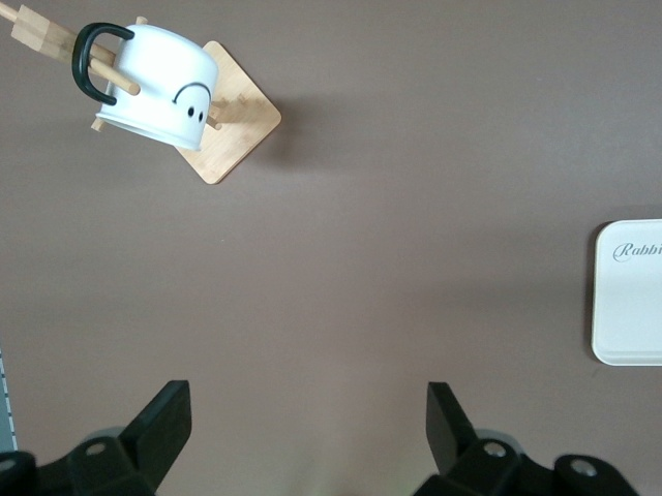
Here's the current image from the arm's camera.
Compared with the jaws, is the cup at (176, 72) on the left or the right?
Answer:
left
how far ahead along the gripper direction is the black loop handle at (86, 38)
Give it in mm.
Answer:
169 mm
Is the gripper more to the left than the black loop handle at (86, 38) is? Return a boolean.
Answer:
false
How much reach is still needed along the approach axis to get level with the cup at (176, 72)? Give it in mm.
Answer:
199 mm
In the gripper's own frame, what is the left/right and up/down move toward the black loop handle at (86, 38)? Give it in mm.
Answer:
left by 186 mm / up by 217 mm
